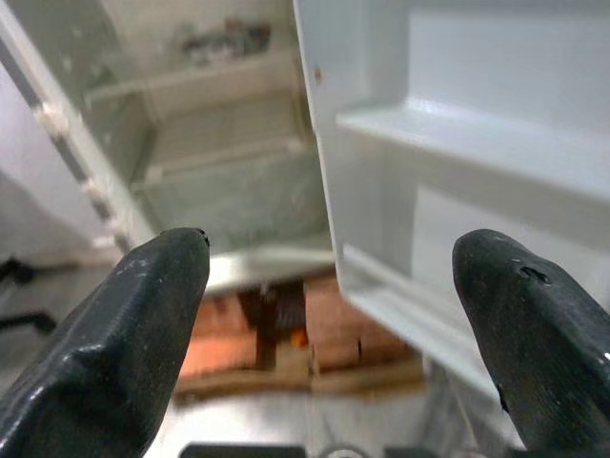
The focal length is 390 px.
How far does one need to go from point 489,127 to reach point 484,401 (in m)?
0.638

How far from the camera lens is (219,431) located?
81.3 cm

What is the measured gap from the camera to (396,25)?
1.349 feet

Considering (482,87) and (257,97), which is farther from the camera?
(257,97)

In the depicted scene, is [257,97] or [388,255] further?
[257,97]

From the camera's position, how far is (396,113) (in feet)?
1.460

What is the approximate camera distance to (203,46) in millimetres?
597

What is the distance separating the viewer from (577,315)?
0.063 metres

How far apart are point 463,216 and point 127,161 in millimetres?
591

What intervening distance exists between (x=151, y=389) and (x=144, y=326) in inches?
0.51

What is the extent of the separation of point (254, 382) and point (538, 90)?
2.449 feet

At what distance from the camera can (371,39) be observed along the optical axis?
0.424 metres

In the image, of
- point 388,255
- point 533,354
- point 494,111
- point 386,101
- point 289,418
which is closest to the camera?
point 533,354

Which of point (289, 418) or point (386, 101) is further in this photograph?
point (289, 418)

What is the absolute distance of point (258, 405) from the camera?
33.11 inches

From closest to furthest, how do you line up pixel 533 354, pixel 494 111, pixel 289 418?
pixel 533 354, pixel 494 111, pixel 289 418

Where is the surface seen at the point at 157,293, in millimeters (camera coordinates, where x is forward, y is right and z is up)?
(70, -27, -12)

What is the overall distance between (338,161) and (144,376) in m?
0.453

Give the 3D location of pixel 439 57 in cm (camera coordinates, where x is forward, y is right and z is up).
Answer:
(40.4, 13.8, 18.1)

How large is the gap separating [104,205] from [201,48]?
299 mm

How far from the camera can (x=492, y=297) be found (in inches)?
3.30

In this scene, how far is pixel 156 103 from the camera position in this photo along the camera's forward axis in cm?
88.0

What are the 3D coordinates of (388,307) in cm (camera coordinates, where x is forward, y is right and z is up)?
(62.1, 12.8, -12.5)
